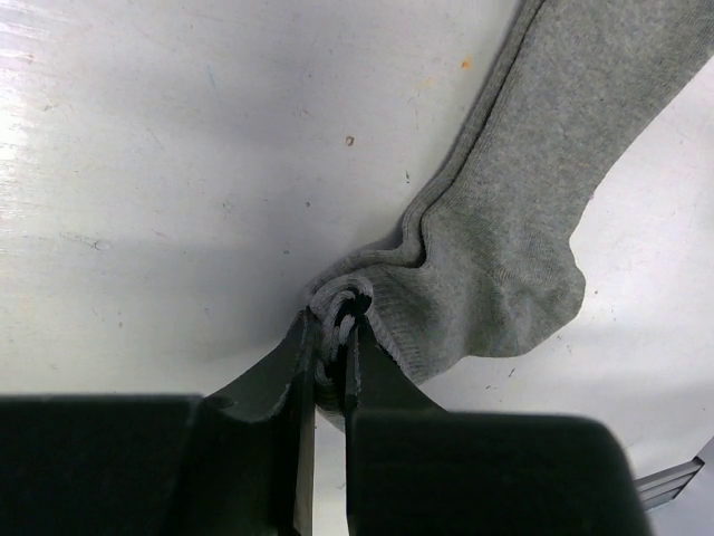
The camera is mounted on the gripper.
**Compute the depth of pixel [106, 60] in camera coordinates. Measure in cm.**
Close to 9.6 centimetres.

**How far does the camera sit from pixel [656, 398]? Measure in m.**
Pixel [656, 398] sits about 0.365 metres away.

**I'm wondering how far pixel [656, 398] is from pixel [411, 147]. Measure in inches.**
My estimate is 14.1 inches.

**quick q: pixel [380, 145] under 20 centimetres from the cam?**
yes

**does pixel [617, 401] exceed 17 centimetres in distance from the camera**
yes

